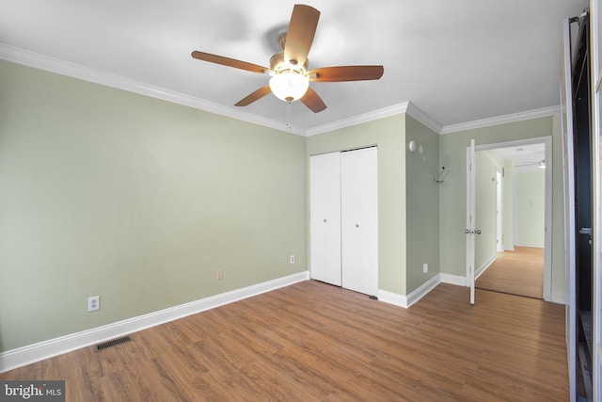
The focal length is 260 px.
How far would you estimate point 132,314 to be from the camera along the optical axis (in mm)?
2482

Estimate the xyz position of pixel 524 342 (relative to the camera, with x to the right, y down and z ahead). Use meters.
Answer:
(2.02, 1.28, 2.31)

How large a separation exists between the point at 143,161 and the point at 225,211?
103cm

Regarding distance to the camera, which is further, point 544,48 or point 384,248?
point 384,248

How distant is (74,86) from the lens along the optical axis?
2.21 m

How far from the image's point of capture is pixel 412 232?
323 centimetres

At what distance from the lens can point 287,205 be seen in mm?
3900

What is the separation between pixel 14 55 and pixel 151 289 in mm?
2224

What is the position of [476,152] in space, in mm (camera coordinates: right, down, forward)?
(2890, -790, 4203)

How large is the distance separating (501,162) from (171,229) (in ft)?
24.7

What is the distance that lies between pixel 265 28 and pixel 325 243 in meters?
2.94

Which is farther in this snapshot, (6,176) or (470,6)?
(6,176)

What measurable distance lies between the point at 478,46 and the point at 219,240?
3.09 metres

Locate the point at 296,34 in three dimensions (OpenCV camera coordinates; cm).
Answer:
(-2, -91, 140)

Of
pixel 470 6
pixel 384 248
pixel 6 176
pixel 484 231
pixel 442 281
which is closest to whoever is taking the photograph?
pixel 470 6

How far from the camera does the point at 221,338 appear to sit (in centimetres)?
240

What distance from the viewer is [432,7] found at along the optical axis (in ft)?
5.07

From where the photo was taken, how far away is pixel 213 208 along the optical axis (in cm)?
307

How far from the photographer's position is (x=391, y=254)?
3209mm

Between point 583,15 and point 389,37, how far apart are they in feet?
3.20

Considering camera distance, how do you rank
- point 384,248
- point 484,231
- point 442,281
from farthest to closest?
1. point 484,231
2. point 442,281
3. point 384,248

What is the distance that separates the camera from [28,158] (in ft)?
6.62
